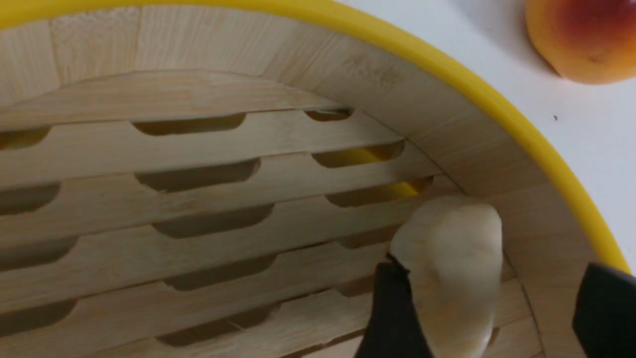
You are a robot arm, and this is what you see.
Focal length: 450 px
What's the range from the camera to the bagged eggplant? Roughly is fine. bagged eggplant not found
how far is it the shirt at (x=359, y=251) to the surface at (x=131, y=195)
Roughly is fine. shirt not visible
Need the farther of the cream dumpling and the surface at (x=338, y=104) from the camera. the surface at (x=338, y=104)
